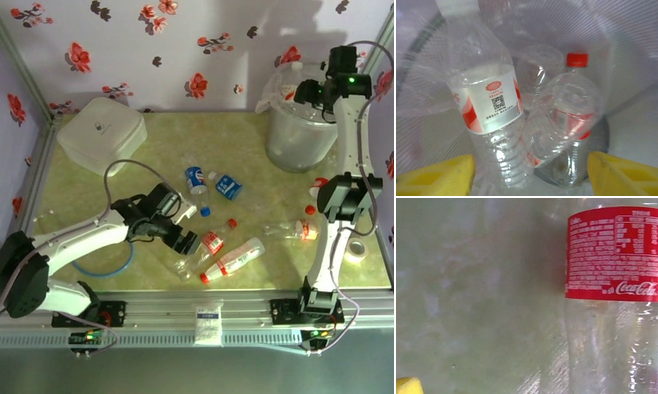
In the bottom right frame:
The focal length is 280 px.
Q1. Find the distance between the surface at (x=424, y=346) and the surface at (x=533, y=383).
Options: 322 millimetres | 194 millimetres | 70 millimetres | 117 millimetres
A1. 70 millimetres

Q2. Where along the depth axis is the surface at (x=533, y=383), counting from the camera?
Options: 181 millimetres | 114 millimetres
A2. 181 millimetres

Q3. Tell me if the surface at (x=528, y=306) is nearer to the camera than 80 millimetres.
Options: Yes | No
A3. No

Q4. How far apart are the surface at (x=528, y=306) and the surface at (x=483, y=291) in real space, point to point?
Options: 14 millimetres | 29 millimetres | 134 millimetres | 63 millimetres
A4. 29 millimetres

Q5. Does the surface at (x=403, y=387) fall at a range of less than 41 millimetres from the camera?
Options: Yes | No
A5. No

